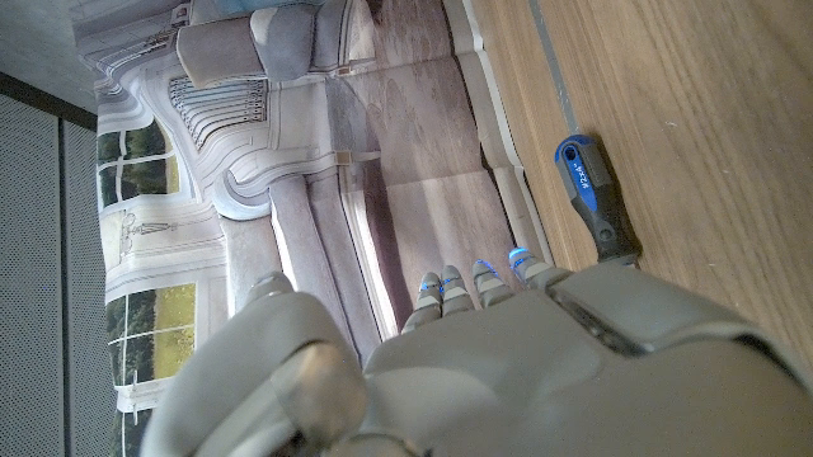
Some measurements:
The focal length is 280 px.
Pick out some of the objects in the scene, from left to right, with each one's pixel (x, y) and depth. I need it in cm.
printed fabric backdrop: [334, 146]; 45.5 cm
blue and black screwdriver: [592, 192]; 23.0 cm

